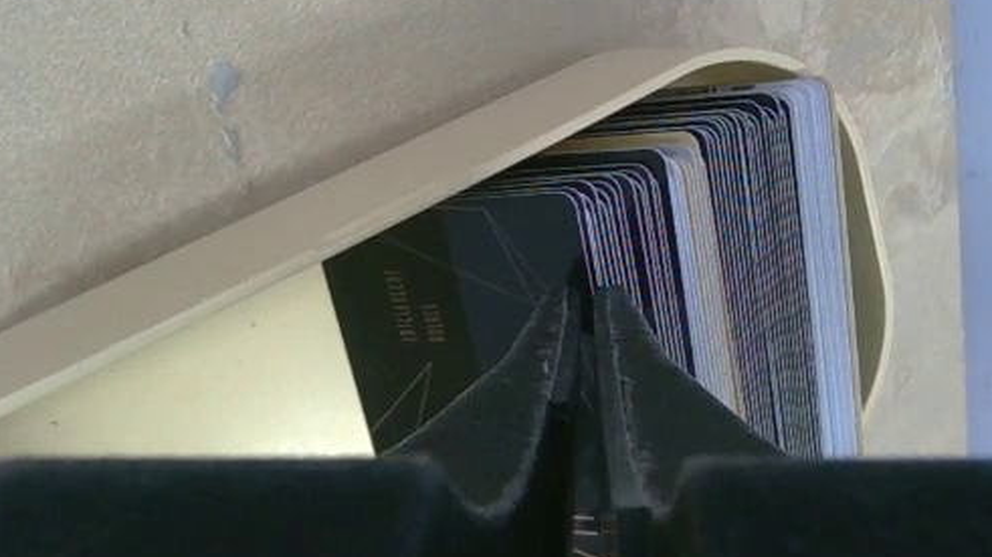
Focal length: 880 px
### Determine if the tan tray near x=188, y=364 is positioned left of the end effector.
A) No
B) Yes
B

### Find the distance between the tan tray and the camera.
A) 4.4 inches
B) 6.3 inches
B

